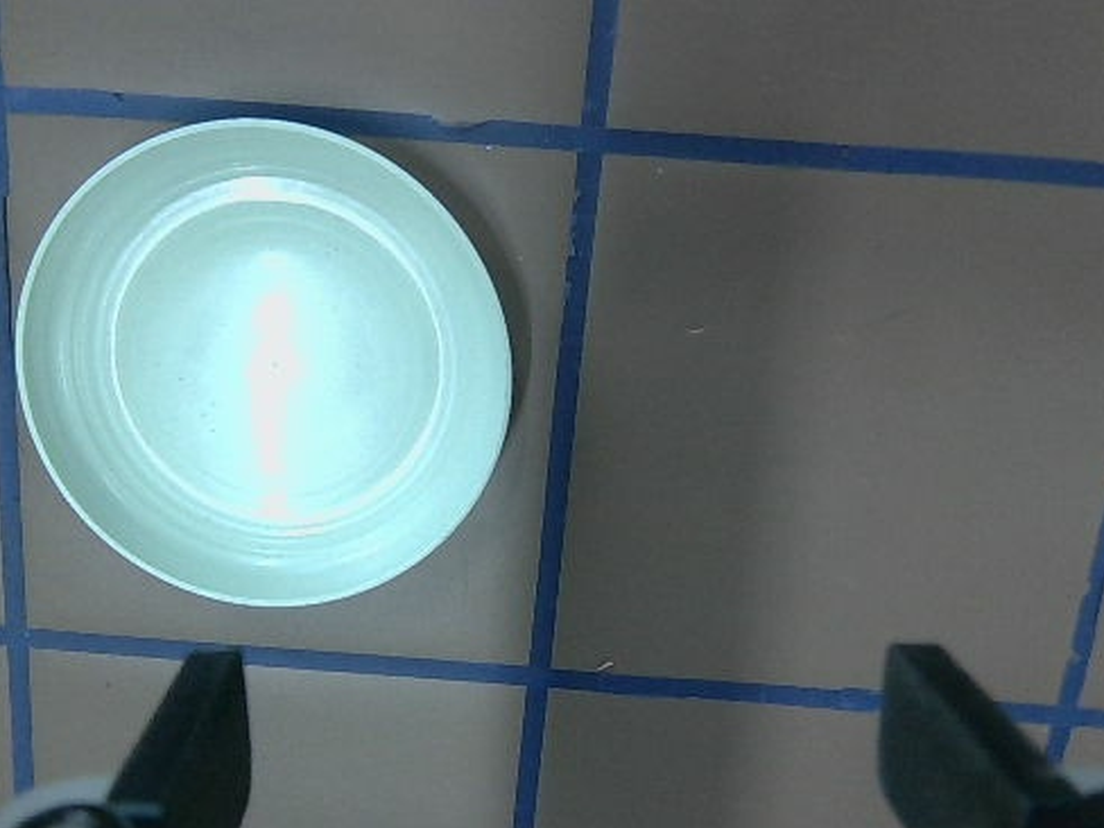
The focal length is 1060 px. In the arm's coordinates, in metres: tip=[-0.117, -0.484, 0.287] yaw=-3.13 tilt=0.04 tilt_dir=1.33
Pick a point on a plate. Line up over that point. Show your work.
Plate: pixel (265, 378)
Where the gripper would land: (536, 337)
Gap right in the picture: about -0.111 m
Gap up in the picture: about -0.015 m
Picture right, in the arm's axes = (cos(yaw), sin(yaw)) = (cos(-3.13), sin(-3.13)) = (-1.000, -0.012)
Picture up, in the arm's axes = (-sin(yaw), cos(yaw)) = (0.012, -1.000)
Move = gap right * picture right + gap up * picture up = -0.111 * (-1.000, -0.012) + (-0.015) * (0.012, -1.000) = (0.111, 0.016) m
Target = tip + move = (-0.117, -0.484) + (0.111, 0.016) = (-0.006, -0.468) m
Distance to move = sqrt(0.111^2 + 0.016^2) = 0.112 m
Lined up before moving (within 0.02 m)? 0.112 >= 0.02, so no
